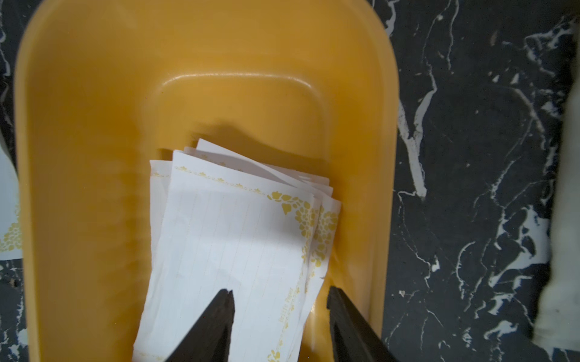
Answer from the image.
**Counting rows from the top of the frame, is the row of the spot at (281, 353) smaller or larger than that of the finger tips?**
The row number is larger for the spot at (281, 353).

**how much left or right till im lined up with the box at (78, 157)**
Approximately 10.9 centimetres left.

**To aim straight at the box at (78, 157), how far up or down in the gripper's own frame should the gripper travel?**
I'd say 5.2 centimetres up.

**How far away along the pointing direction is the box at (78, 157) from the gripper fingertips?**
Around 3.9 centimetres to go.

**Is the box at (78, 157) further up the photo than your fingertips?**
Yes.

